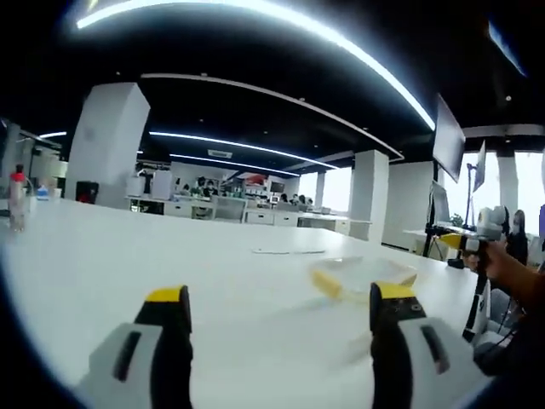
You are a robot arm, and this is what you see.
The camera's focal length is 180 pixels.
The photo places the spot at (306, 129) at a depth of 3.98 meters.
The photo places the spot at (187, 126) at a depth of 3.95 meters.
The photo places the spot at (425, 146) at a depth of 3.37 meters.
The photo places the broad white bench seen at (128, 256) at a depth of 0.31 meters.
The photo places the spot at (178, 159) at a depth of 5.34 meters.
The photo places the spot at (224, 208) at a depth of 2.31 meters.
The distance between the lens and the spot at (280, 219) is 2.77 meters.
From where the picture was taken, the spot at (362, 151) is about 4.59 meters away.
